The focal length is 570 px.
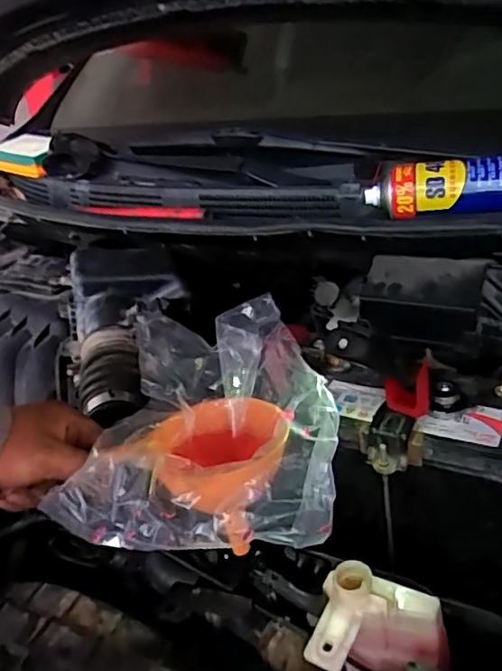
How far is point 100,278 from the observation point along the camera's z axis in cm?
70.0

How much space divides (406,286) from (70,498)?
1.413ft

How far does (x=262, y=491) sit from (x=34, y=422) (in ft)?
0.566

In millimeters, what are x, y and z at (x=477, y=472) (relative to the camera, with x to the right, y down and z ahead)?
(198, 120, 499)

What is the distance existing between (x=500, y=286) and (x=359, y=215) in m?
0.181

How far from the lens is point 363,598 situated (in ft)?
1.497

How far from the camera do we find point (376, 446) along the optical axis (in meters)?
0.527

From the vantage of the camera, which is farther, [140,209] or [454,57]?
[454,57]

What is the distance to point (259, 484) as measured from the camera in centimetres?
38.8

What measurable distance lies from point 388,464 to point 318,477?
153mm

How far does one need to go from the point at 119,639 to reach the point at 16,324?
48.0 centimetres

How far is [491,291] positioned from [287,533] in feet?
1.341

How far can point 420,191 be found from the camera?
0.625 metres

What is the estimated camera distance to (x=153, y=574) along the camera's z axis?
0.595 metres

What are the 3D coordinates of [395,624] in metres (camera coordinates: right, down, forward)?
(0.113, 0.224, 0.448)

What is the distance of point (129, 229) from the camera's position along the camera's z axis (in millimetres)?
799

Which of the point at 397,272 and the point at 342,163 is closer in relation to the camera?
the point at 397,272

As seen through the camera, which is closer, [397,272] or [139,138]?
[397,272]

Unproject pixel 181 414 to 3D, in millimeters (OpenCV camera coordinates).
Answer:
(-57, 65, 477)

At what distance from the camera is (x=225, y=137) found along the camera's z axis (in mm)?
885

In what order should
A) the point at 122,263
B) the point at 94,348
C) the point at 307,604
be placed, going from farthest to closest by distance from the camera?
the point at 122,263
the point at 94,348
the point at 307,604

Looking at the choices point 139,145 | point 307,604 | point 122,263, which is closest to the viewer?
point 307,604

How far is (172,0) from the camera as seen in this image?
0.704 m
